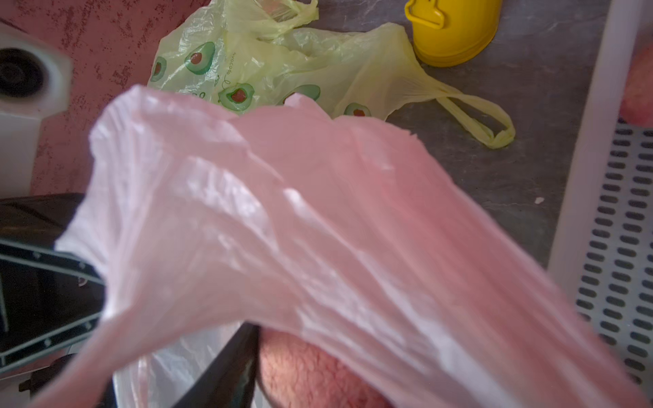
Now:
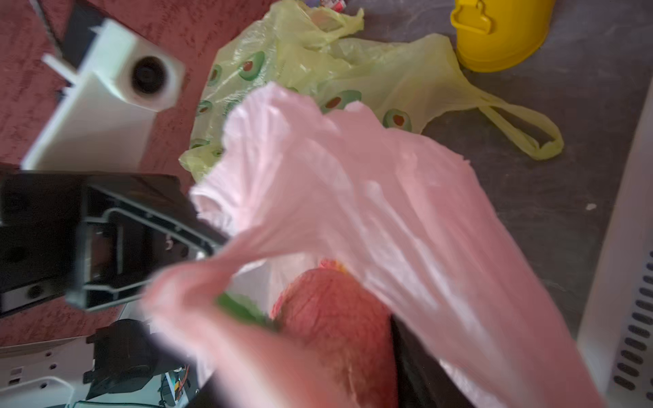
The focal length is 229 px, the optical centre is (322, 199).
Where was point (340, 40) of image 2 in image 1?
[295, 31]
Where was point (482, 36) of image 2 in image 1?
[437, 31]
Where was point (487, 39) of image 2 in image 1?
[441, 33]
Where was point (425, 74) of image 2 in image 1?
[383, 69]
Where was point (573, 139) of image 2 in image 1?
[523, 134]
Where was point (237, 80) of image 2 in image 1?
[185, 74]
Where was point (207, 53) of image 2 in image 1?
[148, 42]
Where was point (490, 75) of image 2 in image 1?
[446, 69]
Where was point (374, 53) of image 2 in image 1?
[332, 45]
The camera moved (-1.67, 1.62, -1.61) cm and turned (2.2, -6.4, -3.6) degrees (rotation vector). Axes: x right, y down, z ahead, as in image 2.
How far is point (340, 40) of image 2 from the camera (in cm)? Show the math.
In image 1: (295, 31)
Lens distortion: small, but non-square pixels can throw off triangulation
Depth ~ 35.4 cm
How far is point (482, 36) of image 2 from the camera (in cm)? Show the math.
In image 1: (437, 31)
Lens distortion: small, but non-square pixels can throw off triangulation
Depth ~ 24.6 cm
